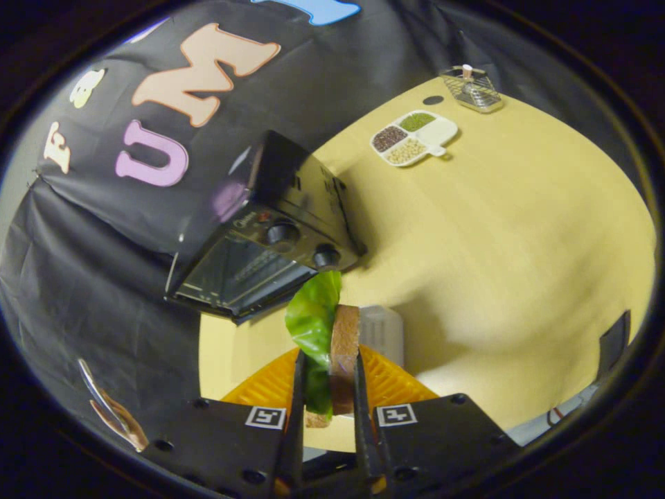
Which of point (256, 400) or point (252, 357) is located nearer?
point (256, 400)

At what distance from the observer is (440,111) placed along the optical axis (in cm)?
35.8

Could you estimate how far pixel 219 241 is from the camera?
244 mm

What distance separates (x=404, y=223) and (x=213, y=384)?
2.314ft

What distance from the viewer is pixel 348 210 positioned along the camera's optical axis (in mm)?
419

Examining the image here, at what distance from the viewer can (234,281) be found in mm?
453

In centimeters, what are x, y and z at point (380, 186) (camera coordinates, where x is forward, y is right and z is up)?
(38.8, 8.6, 13.1)

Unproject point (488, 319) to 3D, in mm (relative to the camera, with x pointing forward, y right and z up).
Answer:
(186, 165, -82)

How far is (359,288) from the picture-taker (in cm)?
32.2

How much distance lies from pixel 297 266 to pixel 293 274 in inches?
0.67

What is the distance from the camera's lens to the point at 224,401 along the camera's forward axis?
6.1 cm

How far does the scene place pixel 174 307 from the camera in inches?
33.04

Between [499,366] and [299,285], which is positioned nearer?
[499,366]

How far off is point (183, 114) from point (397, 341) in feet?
2.618

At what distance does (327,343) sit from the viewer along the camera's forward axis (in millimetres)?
116

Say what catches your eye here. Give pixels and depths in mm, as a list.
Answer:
- wooden table (506, 263): 199 mm
- toaster oven (269, 236): 241 mm
- clamped sandwich (335, 346): 112 mm
- divided dish (413, 138): 365 mm

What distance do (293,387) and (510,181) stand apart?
347mm

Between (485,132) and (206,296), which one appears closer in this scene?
(485,132)
